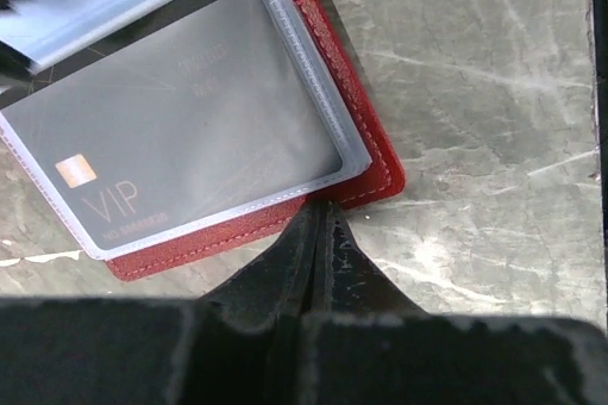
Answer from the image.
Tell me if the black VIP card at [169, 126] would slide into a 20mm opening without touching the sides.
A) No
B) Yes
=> A
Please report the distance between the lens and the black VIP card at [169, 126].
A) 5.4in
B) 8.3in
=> A
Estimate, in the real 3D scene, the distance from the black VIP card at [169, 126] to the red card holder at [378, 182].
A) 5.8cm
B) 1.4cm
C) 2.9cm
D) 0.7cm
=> A
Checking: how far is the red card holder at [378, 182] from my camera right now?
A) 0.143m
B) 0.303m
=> A
